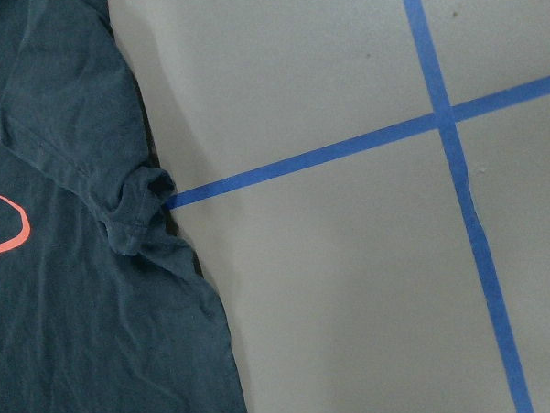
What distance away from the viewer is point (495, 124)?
248mm

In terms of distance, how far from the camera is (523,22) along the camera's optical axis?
24.0 centimetres

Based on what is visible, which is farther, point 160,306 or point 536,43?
point 160,306

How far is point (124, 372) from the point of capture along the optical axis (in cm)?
33.4

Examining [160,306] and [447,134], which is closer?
[447,134]

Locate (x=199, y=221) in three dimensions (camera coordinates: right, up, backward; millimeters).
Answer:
(-55, -11, -309)

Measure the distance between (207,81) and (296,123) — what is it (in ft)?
0.238

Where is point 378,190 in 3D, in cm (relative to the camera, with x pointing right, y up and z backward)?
(6.6, 1.1, -27.1)

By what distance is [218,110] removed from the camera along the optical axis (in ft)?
0.985

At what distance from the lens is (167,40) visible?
12.17 inches

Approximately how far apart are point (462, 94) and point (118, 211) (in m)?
0.228

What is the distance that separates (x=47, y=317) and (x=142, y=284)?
0.103 metres

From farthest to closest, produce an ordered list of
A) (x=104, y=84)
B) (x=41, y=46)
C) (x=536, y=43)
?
(x=41, y=46) > (x=104, y=84) > (x=536, y=43)

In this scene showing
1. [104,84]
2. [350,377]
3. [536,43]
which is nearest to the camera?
[536,43]

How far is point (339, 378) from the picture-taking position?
0.285 meters

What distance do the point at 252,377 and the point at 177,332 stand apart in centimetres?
6.4

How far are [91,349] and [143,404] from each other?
62 mm

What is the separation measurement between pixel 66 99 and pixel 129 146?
74mm

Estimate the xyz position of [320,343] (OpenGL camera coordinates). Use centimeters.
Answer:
(3.1, -9.3, -28.7)

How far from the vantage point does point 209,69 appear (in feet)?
0.987

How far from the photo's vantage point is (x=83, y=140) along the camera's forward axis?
0.993 feet

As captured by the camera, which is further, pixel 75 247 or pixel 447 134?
pixel 75 247

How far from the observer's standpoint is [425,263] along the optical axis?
0.866 feet
